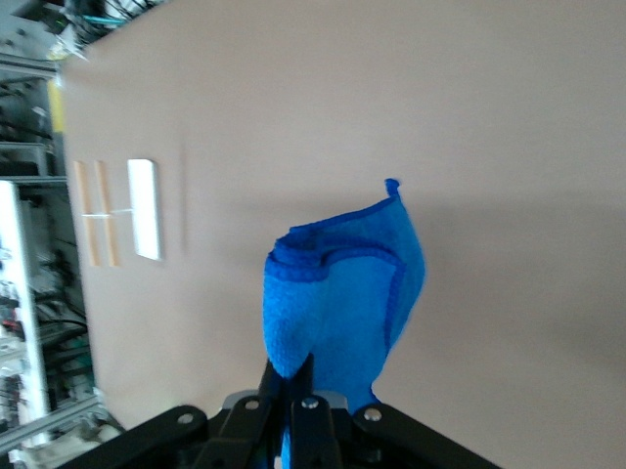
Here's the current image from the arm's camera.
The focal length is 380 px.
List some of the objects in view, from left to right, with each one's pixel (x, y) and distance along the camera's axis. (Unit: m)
- wooden stick: [79, 167], 1.083 m
- wooden stick: [101, 173], 1.024 m

